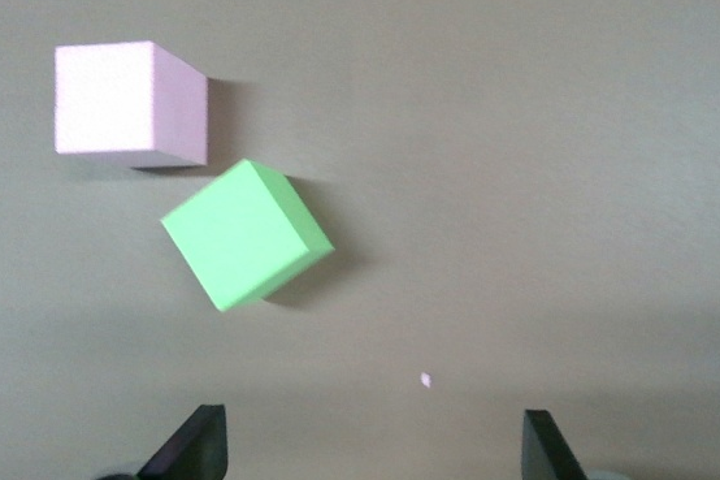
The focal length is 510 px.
Query: To center the gripper's aim on the pale pink block at [124, 102], which vertical direction in the camera picture?
Result: up
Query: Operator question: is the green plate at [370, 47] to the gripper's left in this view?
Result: The camera can't see the green plate from here.
Query: how far the tilted green block from gripper fingers
In centimeters, please.
Result: roughly 14.6 centimeters
